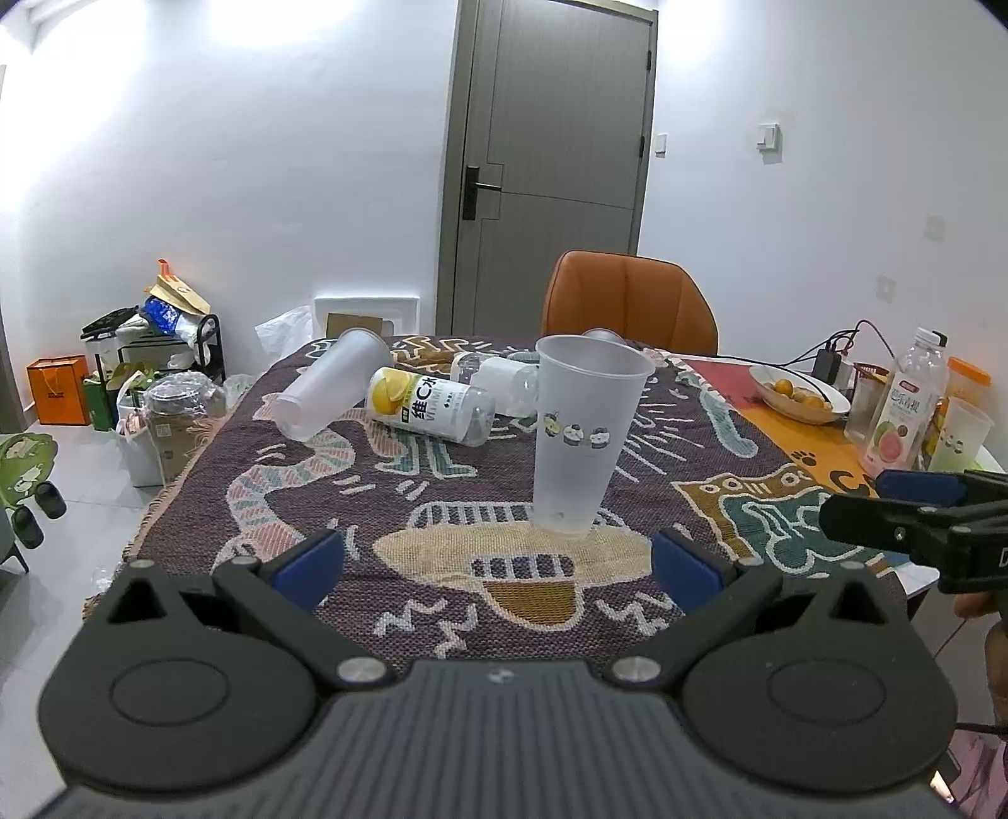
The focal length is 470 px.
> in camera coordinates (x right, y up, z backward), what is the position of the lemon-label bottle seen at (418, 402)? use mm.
(-80, 19, -459)
